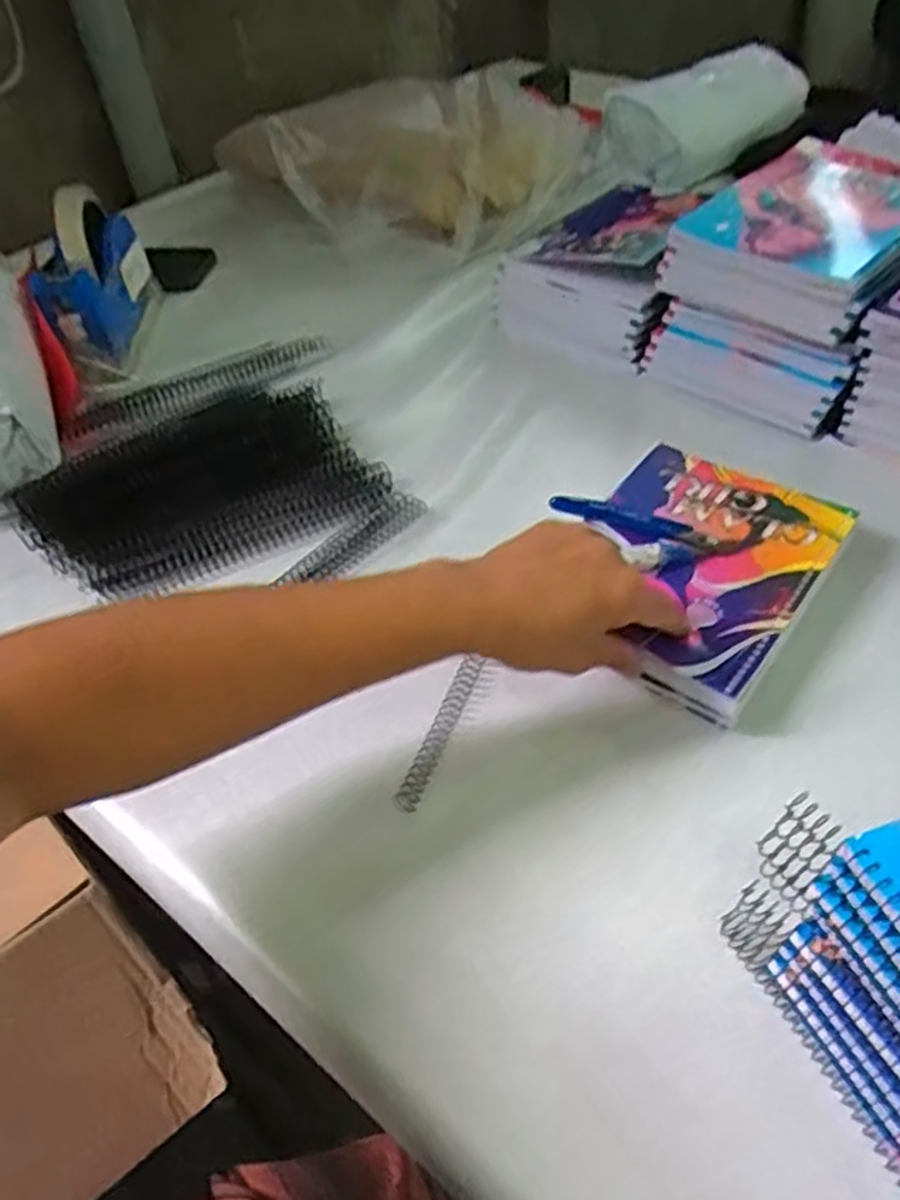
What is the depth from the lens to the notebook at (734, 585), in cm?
50.5
